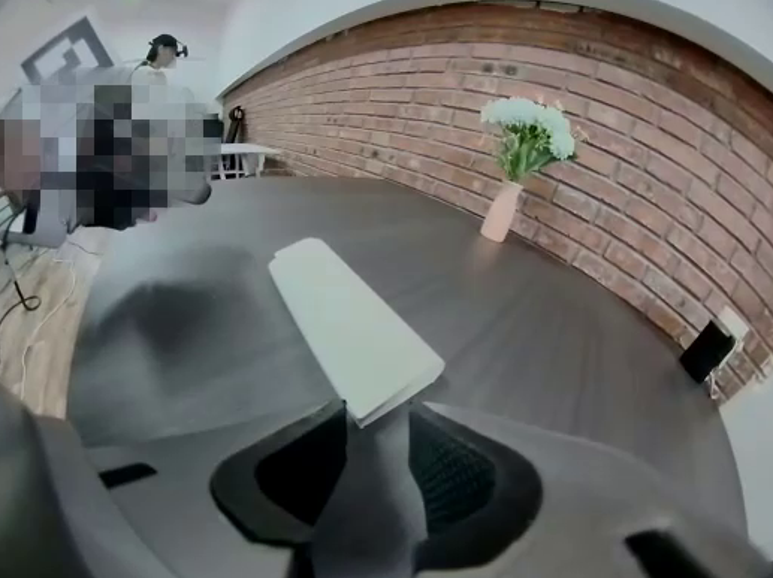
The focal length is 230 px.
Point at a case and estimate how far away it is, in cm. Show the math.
Location: (344, 315)
Edges: (309, 346), (383, 300)
Apparent span = √((383 − 309)² + (346 − 300)²) = 87 px
Physical span ≈ 5.8 cm
Distance from the camera = focal length × physical span / apparent span = 230 × 5.8 / 87 = 15.3 cm
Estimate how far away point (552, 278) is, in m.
0.363
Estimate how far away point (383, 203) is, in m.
0.510
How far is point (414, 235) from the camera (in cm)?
37.3
